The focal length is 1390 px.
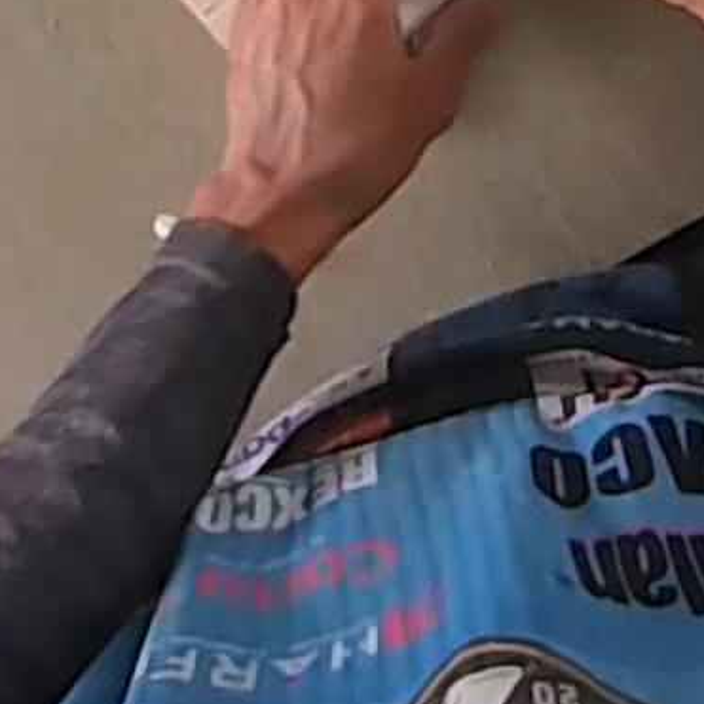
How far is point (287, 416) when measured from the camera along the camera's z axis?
1.896 ft

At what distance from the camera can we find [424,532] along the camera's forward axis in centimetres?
45.1

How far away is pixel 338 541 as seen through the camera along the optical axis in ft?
1.52

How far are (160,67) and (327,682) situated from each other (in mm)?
307

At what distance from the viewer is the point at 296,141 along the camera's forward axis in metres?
0.50

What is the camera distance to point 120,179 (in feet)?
2.04

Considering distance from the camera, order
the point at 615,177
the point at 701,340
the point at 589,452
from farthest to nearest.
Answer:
the point at 615,177 > the point at 701,340 > the point at 589,452

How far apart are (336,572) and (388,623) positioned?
0.04 metres

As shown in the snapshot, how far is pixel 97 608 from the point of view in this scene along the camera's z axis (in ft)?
1.52

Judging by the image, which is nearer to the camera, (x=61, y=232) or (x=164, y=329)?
(x=164, y=329)

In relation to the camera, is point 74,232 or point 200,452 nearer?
point 200,452

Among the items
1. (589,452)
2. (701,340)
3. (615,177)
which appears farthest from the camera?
(615,177)

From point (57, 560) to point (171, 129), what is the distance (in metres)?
0.23

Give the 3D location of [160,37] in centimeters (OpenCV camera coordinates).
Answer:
(-8.4, -13.7, 60.4)

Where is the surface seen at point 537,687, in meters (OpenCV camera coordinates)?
(0.046, 0.082, 0.350)

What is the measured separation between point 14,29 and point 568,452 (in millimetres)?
318

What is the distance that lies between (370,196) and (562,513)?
5.69 inches

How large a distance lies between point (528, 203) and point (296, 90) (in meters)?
0.15

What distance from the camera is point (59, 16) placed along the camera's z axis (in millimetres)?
610

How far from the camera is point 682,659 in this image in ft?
1.21

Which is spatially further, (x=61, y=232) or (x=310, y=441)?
(x=61, y=232)

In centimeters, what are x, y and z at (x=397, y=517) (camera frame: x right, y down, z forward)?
(1.5, 5.3, 46.3)

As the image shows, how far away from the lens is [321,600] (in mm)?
442
